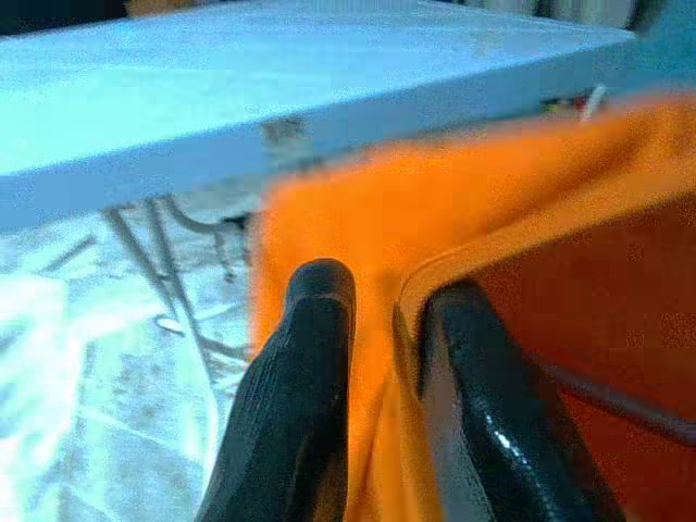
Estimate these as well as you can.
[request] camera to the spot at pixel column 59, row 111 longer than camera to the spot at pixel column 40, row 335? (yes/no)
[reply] no
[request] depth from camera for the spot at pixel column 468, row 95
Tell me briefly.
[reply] Roughly 394 mm.
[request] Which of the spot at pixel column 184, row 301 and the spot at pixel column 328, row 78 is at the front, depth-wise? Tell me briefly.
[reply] Looks like the spot at pixel column 328, row 78.
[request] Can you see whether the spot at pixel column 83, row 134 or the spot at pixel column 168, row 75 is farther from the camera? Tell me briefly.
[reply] Looks like the spot at pixel column 168, row 75.
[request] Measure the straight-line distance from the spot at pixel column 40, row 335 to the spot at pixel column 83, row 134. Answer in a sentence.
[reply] It's about 1084 mm.
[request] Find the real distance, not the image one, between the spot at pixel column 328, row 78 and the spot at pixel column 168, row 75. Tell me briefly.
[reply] Looks like 190 mm.
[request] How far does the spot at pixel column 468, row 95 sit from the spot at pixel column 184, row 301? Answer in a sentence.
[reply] It comes to 632 mm.
